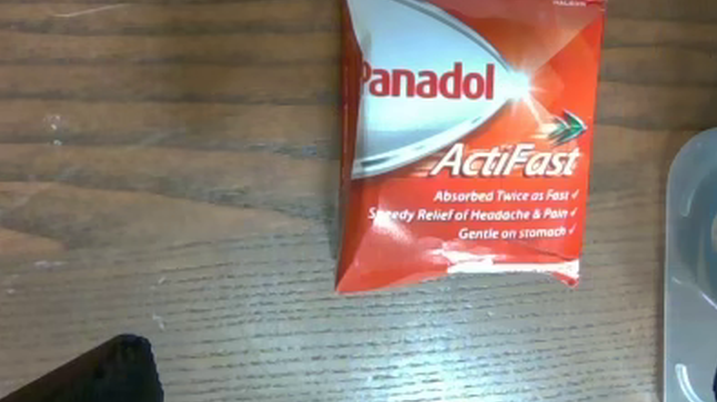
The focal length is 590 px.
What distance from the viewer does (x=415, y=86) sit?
14.4cm

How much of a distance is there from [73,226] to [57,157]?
0.021 meters

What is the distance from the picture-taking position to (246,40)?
6.97 inches

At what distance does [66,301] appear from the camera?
195 millimetres

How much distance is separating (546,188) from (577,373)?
0.285 ft

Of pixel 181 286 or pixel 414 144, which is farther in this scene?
pixel 181 286

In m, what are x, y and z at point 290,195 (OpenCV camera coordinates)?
(-0.021, -0.002, 0.188)

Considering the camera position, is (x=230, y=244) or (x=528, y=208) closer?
(x=528, y=208)

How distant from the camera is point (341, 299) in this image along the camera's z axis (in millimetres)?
196

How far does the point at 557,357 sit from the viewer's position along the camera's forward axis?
8.00 inches

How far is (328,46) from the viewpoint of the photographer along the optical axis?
177mm

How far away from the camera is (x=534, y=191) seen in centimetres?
15.2

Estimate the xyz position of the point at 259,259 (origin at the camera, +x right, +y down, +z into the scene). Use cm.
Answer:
(-3.0, 1.8, 19.2)

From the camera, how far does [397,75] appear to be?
14.4cm

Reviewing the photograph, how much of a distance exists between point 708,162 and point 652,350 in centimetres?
6.9

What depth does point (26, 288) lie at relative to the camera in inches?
7.62

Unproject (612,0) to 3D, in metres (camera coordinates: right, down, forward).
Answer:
(0.080, -0.063, 0.175)

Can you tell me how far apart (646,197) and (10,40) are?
20.2 centimetres

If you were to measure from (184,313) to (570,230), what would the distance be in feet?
0.399

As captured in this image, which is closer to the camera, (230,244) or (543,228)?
(543,228)

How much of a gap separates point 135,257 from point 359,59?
3.84 inches
